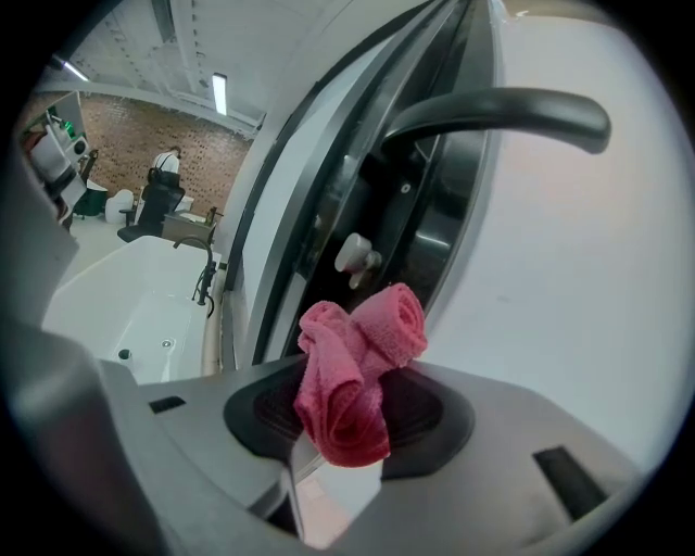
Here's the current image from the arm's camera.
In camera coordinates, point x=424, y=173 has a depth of 11.4 cm.
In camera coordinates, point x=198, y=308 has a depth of 58.6 cm.
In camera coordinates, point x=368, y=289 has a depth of 13.2 cm.
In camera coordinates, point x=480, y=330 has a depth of 10.1 cm.
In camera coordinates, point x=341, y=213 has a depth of 13.6 cm.
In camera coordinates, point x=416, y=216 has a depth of 11.9 cm.
